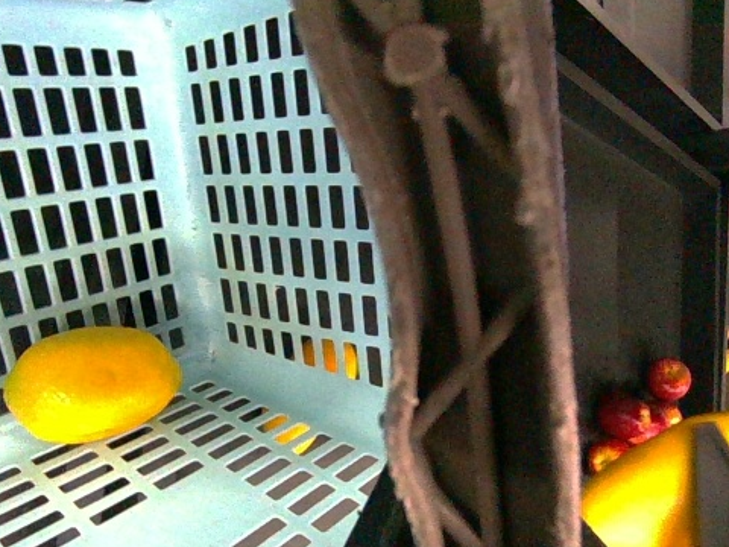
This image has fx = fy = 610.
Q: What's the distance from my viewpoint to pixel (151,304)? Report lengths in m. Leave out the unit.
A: 0.345
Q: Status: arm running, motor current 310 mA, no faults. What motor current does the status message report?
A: The status message reports a motor current of 310 mA.
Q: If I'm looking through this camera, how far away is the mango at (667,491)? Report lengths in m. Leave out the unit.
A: 0.212
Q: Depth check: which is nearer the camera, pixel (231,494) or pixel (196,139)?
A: pixel (231,494)
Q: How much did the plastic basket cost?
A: Can't tell from the photo.
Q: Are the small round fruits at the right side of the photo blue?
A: No, the small round fruits on the right are red.
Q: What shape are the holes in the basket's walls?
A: They are mostly rectangular with slightly rounded corners.
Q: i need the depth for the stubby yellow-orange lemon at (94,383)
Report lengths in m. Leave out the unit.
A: 0.277
